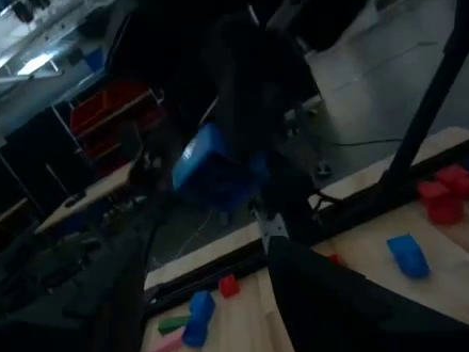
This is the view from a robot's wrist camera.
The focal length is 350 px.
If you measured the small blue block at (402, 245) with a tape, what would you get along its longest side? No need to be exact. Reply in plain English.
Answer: End to end, the small blue block at (402, 245) spans about 0.06 m.
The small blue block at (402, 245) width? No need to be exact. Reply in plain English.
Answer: For the small blue block at (402, 245), the width is 0.03 m.
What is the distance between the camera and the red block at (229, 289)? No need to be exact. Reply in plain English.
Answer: The image puts the red block at (229, 289) at a depth of 0.63 m.
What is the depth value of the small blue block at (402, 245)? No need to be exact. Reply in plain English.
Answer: In camera coordinates, the small blue block at (402, 245) has a depth of 0.46 m.
